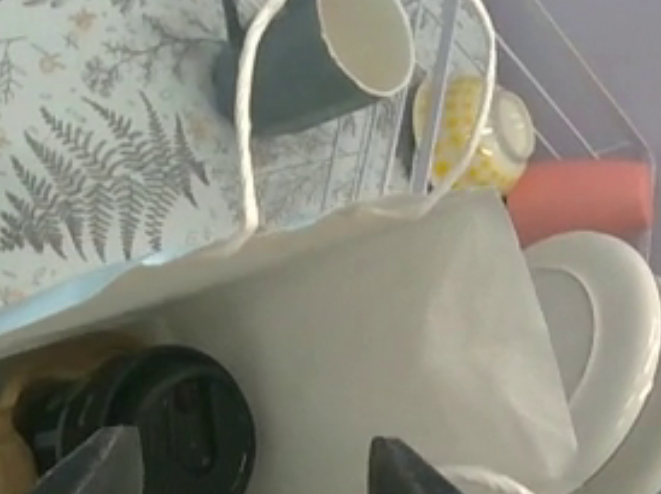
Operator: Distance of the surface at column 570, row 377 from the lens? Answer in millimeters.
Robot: 589 mm
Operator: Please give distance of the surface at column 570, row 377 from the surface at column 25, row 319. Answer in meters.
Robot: 0.440 m
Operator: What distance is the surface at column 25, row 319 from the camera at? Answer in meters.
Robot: 0.211 m
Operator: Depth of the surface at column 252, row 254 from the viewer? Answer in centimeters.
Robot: 29.6 cm
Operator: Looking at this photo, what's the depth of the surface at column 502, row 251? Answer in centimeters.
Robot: 35.4 cm
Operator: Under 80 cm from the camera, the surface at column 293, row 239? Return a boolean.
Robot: true
